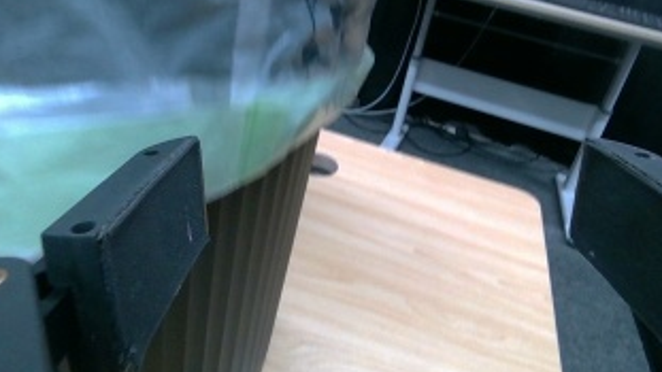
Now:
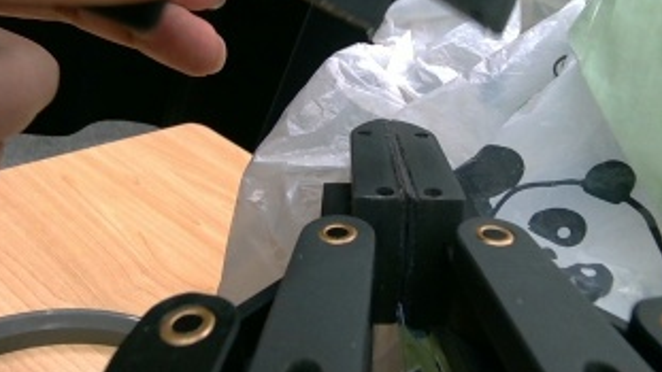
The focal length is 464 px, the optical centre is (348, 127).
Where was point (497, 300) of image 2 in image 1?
on the gripper
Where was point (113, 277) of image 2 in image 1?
out of view
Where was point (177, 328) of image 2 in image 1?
on the gripper
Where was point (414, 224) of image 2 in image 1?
moved
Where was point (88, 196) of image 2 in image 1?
out of view
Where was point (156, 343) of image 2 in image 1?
on the gripper
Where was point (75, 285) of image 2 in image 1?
out of view
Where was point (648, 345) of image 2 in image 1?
on the gripper
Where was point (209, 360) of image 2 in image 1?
on the gripper
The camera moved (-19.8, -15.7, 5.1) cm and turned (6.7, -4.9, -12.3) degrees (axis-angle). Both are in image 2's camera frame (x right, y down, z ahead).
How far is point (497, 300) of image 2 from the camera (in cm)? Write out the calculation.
In image 1: it moves with the camera, so can't triangulate
Depth: about 5.8 cm
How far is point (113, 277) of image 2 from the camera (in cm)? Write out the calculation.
In image 1: out of view, so can't triangulate
Depth: about 39.5 cm
